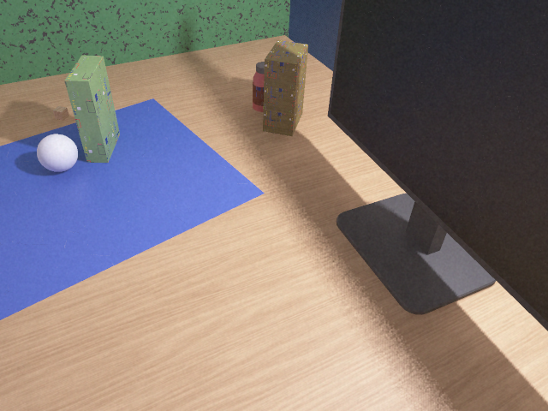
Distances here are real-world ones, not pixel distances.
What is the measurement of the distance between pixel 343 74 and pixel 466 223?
1.071ft

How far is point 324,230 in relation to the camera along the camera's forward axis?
773 millimetres

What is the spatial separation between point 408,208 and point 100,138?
55.4cm

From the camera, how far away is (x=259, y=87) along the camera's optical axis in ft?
3.302

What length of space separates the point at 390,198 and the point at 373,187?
0.156 ft

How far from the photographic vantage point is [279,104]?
93.6 cm

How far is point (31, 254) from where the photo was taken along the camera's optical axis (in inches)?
28.03

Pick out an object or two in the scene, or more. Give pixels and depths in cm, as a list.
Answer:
- box (93, 108): 81.0 cm
- ball (57, 152): 81.8 cm
- monitor (500, 155): 53.7 cm

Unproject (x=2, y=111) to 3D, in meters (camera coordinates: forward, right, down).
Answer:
(1.007, -0.573, -0.198)

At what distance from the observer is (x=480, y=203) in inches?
22.96

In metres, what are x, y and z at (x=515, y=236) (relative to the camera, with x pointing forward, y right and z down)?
(0.547, 0.280, 0.036)

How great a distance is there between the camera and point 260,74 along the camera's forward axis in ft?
3.260

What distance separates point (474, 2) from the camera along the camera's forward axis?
51.5 cm

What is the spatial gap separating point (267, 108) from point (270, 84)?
0.053 meters

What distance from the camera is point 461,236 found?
2.071ft
